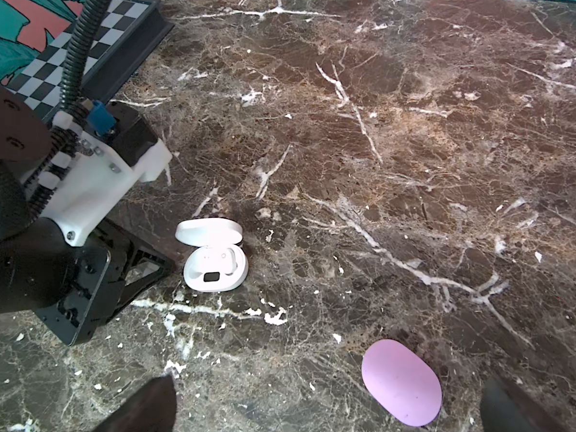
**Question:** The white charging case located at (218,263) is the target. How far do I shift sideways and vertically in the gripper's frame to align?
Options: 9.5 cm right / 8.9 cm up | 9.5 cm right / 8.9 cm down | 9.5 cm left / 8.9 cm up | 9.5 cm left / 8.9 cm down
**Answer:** 9.5 cm left / 8.9 cm down

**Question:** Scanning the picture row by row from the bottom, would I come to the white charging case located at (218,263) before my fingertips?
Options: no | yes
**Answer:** no

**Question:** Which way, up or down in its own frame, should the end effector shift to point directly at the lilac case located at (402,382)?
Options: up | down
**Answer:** down

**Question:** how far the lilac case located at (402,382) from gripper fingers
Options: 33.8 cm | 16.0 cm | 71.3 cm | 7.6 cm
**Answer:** 16.0 cm

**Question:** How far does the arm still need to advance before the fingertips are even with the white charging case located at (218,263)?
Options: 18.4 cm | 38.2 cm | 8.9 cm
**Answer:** 18.4 cm

